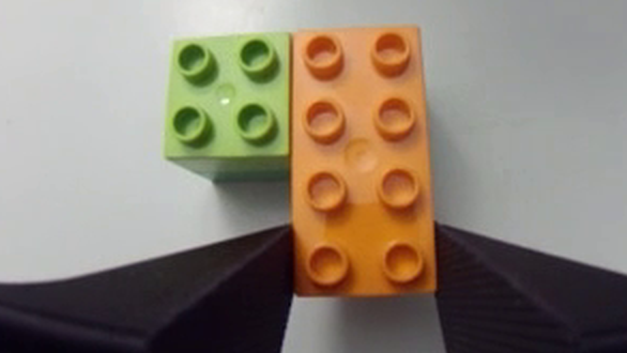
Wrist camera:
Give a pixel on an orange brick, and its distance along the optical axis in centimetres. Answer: (364, 159), 11.0 cm
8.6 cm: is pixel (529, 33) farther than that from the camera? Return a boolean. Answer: true
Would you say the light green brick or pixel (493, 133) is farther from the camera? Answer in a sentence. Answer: Seen from the camera, of the light green brick and pixel (493, 133) the further one is pixel (493, 133).
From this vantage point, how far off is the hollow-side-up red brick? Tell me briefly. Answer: I can't spot any hollow-side-up red brick.
